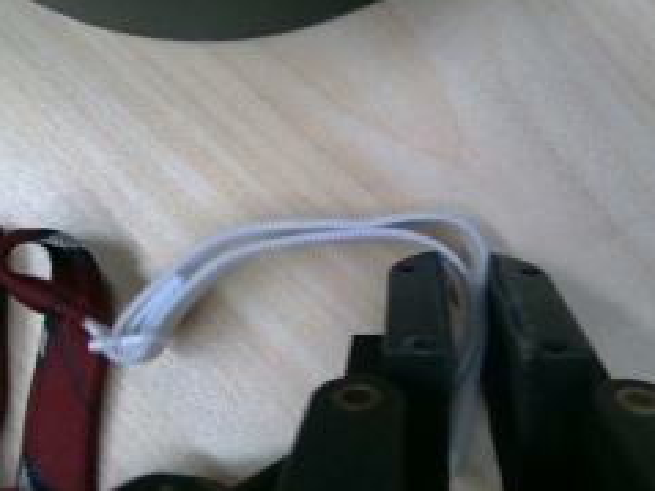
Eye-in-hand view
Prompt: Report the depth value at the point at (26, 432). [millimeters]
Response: 117mm

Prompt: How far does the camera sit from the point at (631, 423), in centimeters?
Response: 5.8cm

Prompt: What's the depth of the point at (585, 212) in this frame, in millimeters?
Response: 108mm

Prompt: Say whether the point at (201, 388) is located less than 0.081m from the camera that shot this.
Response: no

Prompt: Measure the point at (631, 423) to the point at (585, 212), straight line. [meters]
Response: 0.058m

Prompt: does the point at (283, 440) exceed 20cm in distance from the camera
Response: no

